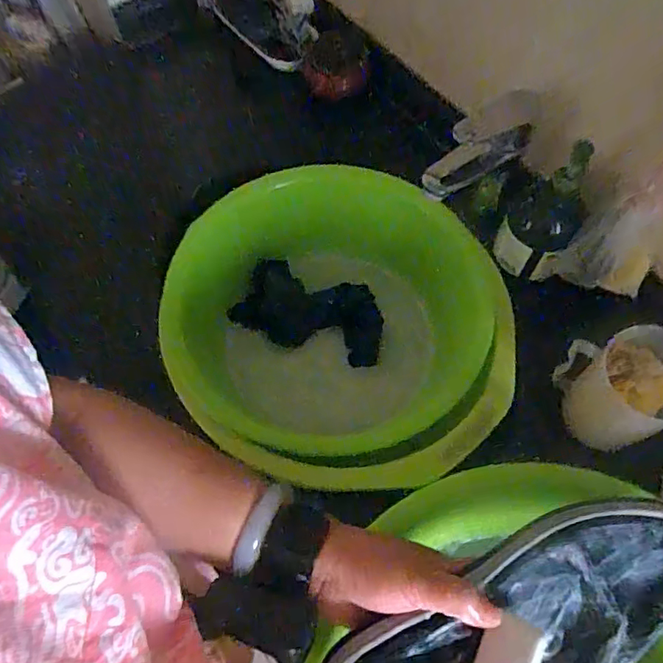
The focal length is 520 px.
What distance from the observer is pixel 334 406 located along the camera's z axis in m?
0.708

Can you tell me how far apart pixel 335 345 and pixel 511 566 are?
0.410 meters

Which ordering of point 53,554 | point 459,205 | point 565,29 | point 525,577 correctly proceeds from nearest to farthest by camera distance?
1. point 53,554
2. point 525,577
3. point 565,29
4. point 459,205

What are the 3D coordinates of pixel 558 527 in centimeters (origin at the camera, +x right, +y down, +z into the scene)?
(14.8, 12.7, 31.8)

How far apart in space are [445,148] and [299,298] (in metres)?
0.237

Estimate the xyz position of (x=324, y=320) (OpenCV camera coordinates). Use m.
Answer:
(-0.006, -0.010, 0.670)

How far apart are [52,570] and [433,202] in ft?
1.674

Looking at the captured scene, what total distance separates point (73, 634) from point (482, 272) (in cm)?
55.4

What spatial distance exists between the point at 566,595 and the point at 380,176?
1.439ft

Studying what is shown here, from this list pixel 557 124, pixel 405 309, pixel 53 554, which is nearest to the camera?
pixel 53 554

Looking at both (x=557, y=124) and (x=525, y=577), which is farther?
(x=557, y=124)

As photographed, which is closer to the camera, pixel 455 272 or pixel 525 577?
pixel 525 577

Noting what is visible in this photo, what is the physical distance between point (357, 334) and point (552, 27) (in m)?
0.372

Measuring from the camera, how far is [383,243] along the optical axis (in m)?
0.643

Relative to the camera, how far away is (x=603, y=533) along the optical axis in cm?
31.8

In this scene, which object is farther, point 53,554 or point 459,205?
point 459,205

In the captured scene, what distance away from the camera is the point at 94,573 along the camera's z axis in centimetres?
23.6

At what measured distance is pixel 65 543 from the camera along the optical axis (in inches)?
8.97

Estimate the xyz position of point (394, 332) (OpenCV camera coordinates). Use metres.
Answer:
(0.085, 0.006, 0.688)

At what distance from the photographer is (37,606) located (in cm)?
21.2

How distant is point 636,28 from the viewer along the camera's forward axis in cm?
42.9

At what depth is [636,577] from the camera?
321 millimetres

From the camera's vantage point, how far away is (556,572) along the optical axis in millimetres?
315
